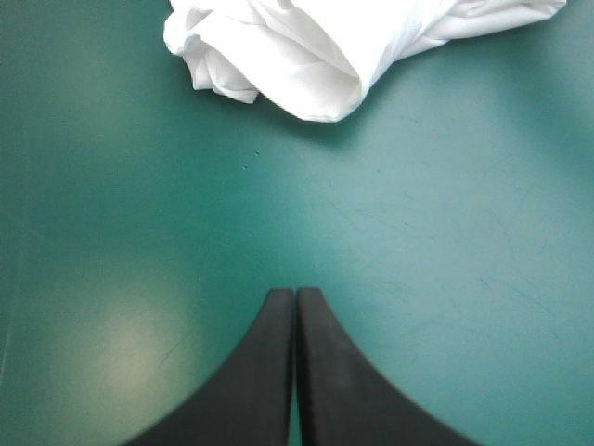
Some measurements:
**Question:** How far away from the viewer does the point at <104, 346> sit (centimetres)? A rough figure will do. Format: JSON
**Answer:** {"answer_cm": 31}

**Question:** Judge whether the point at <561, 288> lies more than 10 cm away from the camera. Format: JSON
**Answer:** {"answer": true}

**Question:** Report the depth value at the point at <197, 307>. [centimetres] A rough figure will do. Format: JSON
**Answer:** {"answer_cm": 31}

